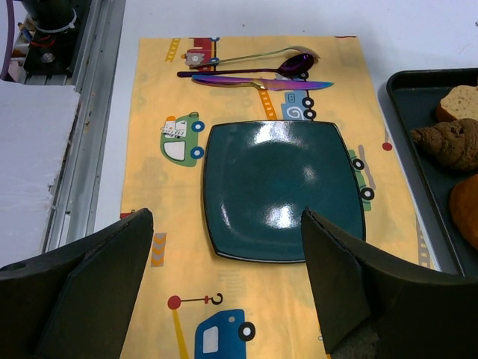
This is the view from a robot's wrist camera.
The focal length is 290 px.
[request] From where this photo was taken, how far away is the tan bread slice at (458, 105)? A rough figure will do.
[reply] 41 centimeters
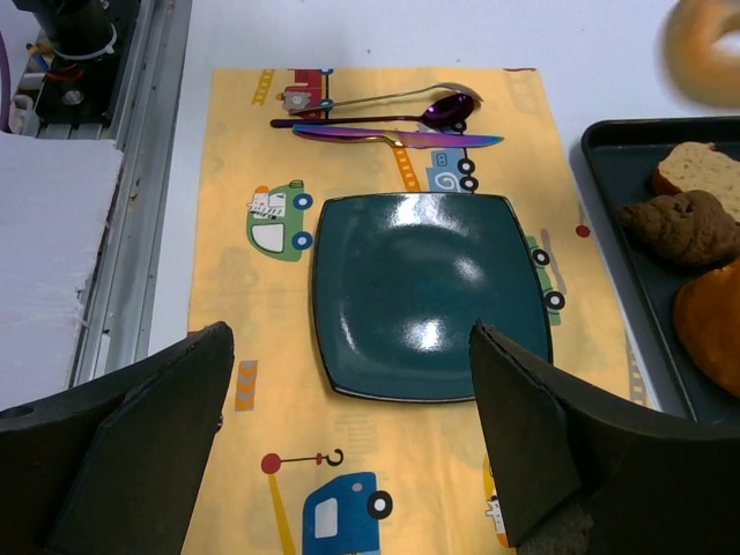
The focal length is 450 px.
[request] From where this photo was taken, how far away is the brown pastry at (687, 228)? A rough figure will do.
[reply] 38 centimeters
